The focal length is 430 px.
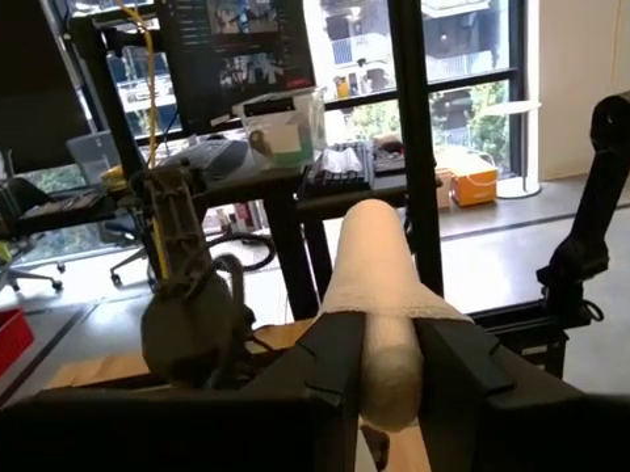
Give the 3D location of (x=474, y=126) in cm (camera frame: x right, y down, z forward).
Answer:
(125.7, -86.2, 326.7)

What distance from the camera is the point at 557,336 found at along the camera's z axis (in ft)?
2.364

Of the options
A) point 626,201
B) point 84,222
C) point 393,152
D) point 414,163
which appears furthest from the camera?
point 626,201

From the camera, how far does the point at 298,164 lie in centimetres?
101.1

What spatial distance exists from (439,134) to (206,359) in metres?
3.317

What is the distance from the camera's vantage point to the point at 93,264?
3.362 meters

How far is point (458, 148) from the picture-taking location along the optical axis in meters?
3.335

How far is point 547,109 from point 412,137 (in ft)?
9.485

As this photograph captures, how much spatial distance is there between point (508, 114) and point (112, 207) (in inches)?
111.19

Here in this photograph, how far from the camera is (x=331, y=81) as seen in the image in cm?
318.3

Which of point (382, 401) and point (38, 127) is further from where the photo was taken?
point (38, 127)

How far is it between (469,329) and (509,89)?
11.736 feet

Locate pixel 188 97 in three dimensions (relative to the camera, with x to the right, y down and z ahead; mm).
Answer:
(-273, -301, 940)

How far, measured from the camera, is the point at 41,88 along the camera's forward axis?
9.796 ft

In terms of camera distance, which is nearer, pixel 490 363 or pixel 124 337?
pixel 490 363

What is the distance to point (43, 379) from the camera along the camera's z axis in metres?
2.176

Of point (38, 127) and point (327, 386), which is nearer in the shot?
point (327, 386)

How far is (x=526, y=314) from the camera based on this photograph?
75.8 centimetres

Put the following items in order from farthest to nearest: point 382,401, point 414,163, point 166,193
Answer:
point 414,163 > point 166,193 > point 382,401

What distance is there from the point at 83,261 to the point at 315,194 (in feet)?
9.779

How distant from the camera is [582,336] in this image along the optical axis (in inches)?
65.43

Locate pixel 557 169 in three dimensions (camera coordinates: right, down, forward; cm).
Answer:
(183.2, -50.2, 309.0)

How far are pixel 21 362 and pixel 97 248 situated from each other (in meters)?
1.186
